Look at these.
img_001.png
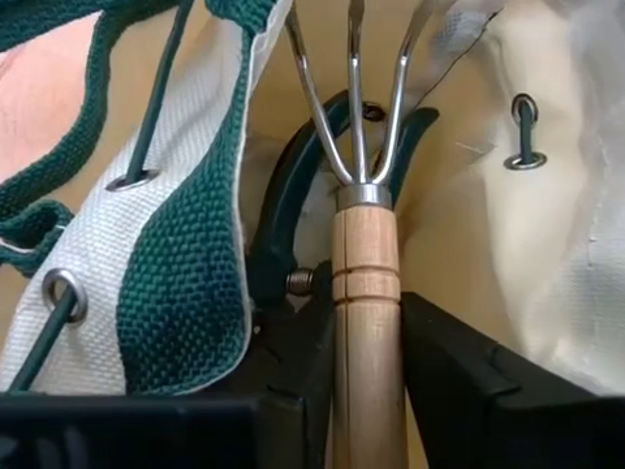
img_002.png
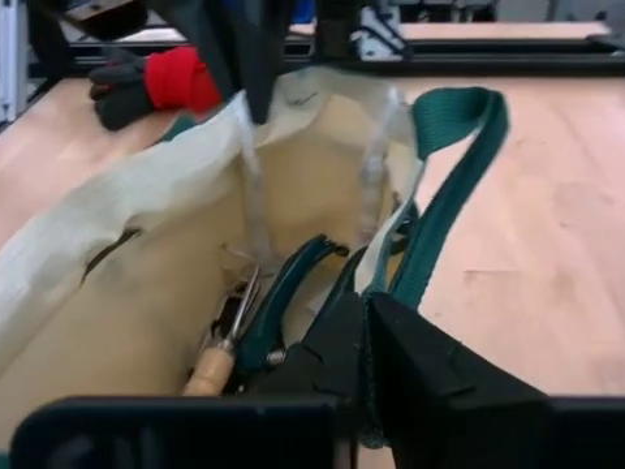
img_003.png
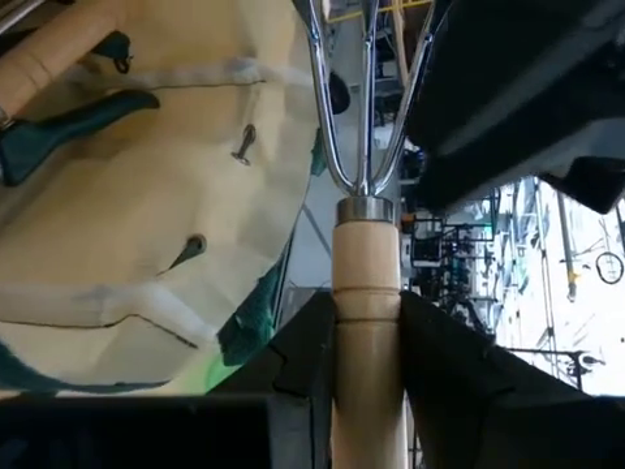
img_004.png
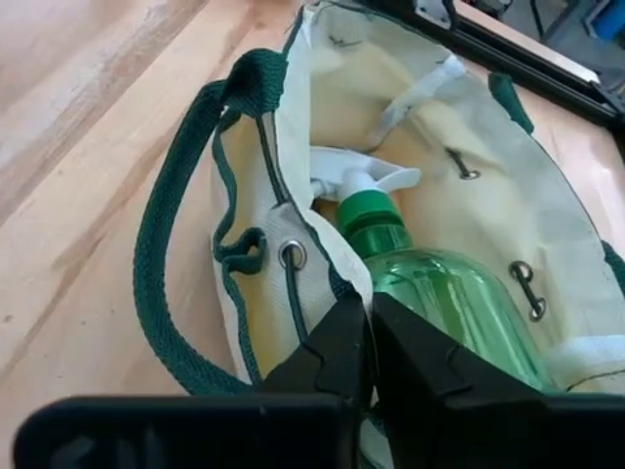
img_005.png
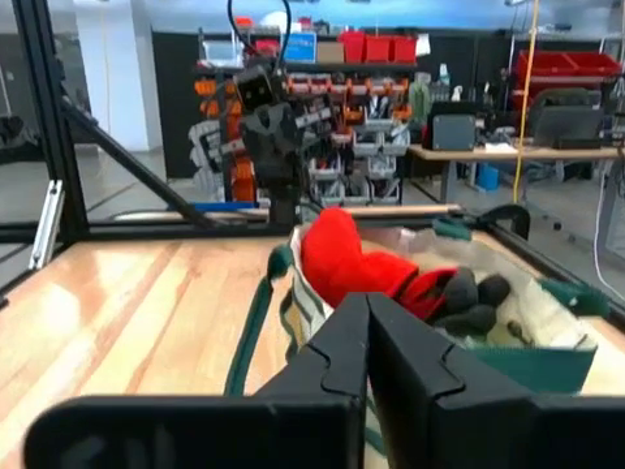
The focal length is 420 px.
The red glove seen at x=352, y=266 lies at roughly 26.7 centimetres from the camera.
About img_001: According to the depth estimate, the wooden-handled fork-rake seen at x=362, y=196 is 10.0 centimetres from the camera.
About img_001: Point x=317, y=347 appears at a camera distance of 7.4 centimetres.
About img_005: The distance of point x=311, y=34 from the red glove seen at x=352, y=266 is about 227.2 centimetres.
